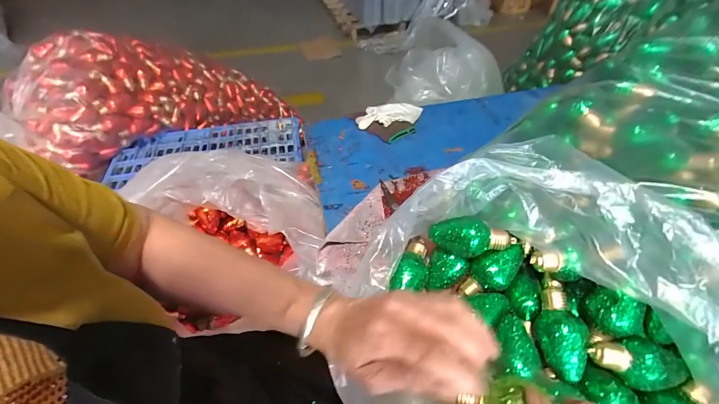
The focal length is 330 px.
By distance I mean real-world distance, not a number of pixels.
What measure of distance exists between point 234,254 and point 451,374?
20.9 centimetres

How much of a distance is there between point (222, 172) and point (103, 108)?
63.2cm

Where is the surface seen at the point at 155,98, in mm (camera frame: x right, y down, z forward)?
(-666, -337, 1084)

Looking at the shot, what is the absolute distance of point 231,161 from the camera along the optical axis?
0.669 meters

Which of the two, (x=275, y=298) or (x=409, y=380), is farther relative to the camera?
(x=275, y=298)

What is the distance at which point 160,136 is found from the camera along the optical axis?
3.678 feet

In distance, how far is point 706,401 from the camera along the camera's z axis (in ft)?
1.117

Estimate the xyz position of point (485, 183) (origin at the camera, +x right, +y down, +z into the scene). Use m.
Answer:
(0.156, -0.023, 0.413)

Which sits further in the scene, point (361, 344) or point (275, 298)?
point (275, 298)

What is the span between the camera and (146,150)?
112.4 centimetres

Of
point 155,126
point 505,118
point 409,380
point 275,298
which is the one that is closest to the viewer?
point 409,380

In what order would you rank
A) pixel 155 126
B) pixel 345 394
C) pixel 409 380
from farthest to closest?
pixel 155 126
pixel 345 394
pixel 409 380

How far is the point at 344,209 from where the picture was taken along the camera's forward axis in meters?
0.561

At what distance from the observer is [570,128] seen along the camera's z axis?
52.9 centimetres

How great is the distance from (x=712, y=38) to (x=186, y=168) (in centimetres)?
98.4

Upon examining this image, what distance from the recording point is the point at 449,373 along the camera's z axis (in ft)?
0.663

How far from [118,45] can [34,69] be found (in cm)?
24.6

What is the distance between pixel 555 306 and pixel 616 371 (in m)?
0.078

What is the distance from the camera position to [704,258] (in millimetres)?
279

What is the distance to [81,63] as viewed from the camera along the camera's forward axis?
973 millimetres

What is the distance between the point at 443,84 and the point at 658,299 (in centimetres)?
79.7

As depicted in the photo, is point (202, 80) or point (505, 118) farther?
point (202, 80)

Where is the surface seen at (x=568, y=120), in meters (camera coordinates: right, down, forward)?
(0.331, -0.129, 0.524)
